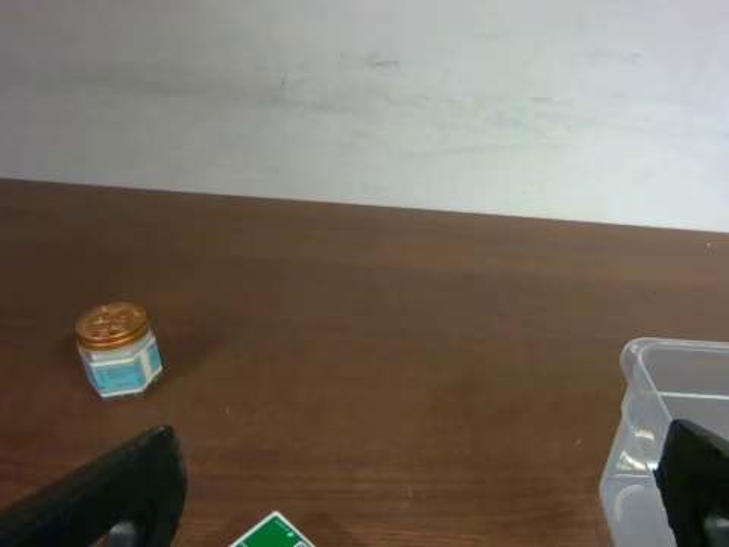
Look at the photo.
- From the camera's point of view, which is nearer: the container near column 116, row 339 or the green label?
- The green label.
- Longest side of the container near column 116, row 339 — how long? (Unit: metres)
- ~0.06 m.
- What is the direct line distance between the green label near column 275, row 524 and the container near column 116, row 339? (Unit: metres)
- ~0.16 m.
